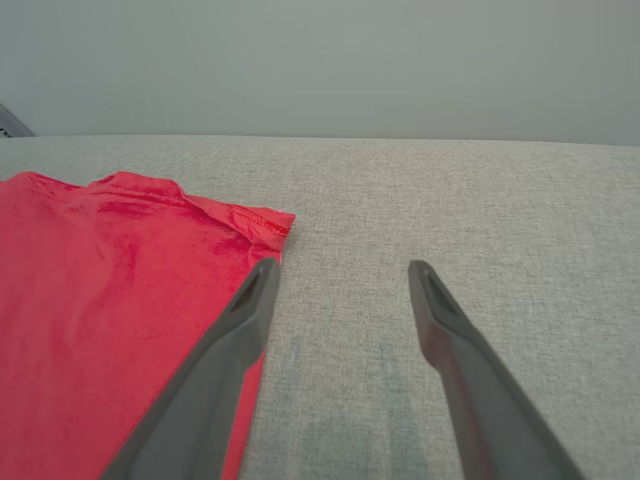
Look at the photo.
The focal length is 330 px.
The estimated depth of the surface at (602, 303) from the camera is 180 millimetres.
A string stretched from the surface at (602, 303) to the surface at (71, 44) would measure 654 millimetres.
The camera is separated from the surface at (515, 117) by 425 millimetres.
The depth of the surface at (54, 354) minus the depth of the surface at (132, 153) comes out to -104 millimetres.
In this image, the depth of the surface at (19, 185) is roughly 258 millimetres.
